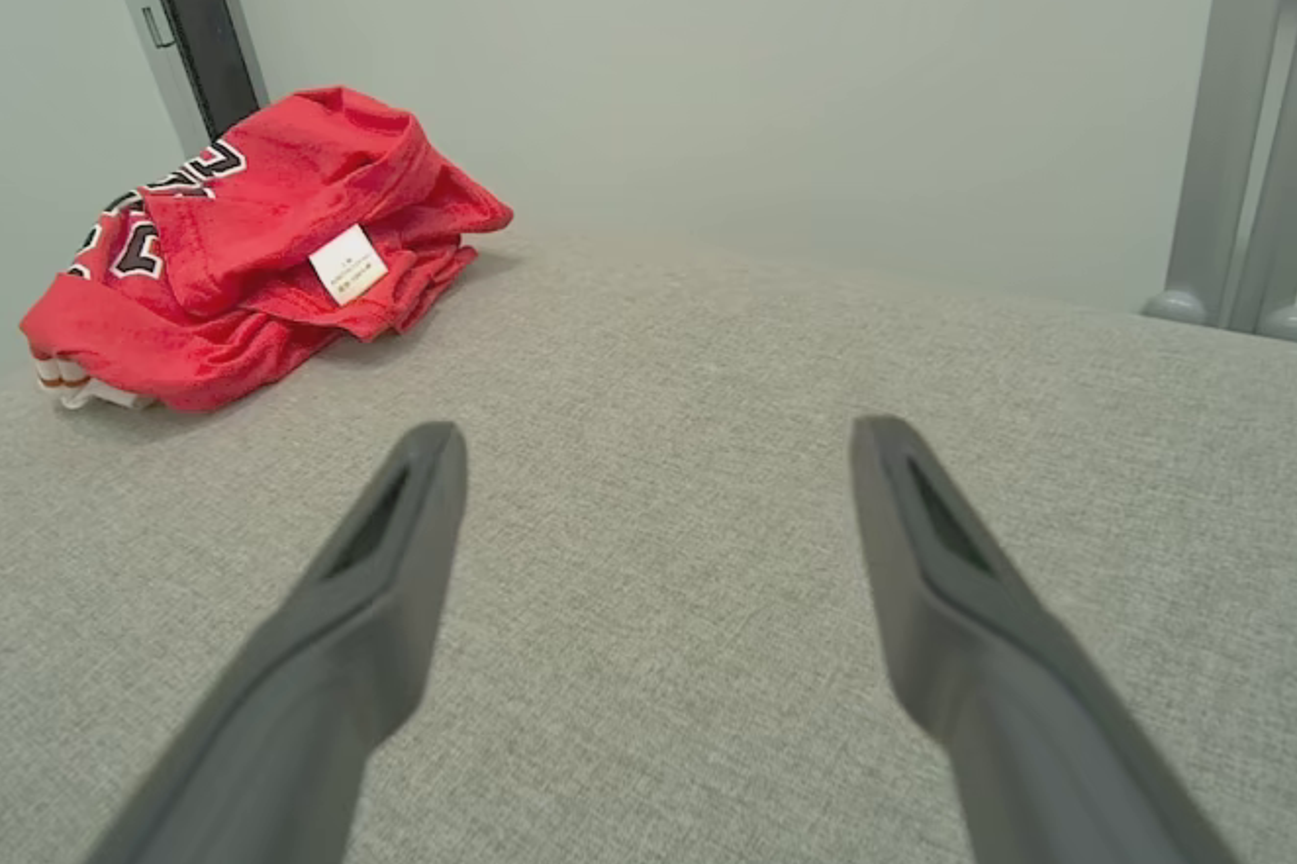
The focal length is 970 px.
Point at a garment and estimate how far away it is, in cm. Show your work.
Location: (251, 247)
Endpoints: (54, 394), (439, 153)
Apparent span = sqrt((439 - 54)^2 + (394 - 153)^2) = 454 px
Actual span: about 19.4 cm
Distance from the camera = focal length * actual span / apparent span = 970 * 19.4 / 454 = 41.4 cm
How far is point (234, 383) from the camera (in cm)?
39.2
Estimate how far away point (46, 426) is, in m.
0.414
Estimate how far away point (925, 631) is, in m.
0.084
